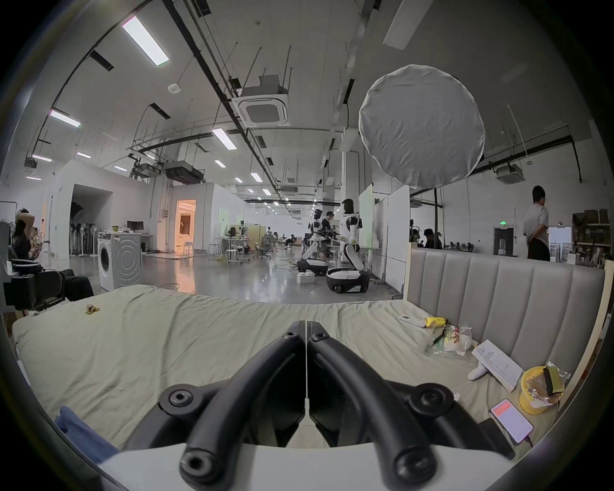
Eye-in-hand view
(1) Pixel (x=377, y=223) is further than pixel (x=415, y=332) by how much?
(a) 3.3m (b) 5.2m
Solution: a
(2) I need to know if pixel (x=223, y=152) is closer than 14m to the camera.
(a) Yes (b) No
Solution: a
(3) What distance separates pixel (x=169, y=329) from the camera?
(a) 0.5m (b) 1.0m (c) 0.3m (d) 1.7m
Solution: a
